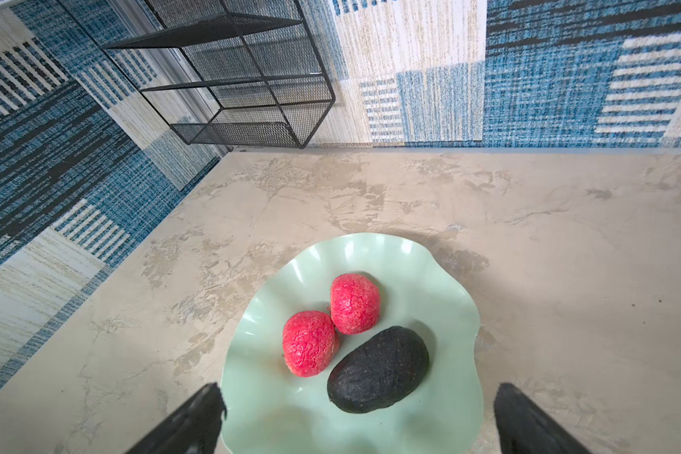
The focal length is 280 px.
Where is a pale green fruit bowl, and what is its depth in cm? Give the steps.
Location: (303, 448)
Endpoints: (225, 364), (474, 364)
Size in the image = 474 - 225 = 249 px
Physical size ≈ 21.9 cm
Distance = focal length * physical size / size in the image = 280 * 21.9 / 249 = 24.6 cm
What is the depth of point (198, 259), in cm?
47.8
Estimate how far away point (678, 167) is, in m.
0.311
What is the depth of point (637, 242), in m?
0.277
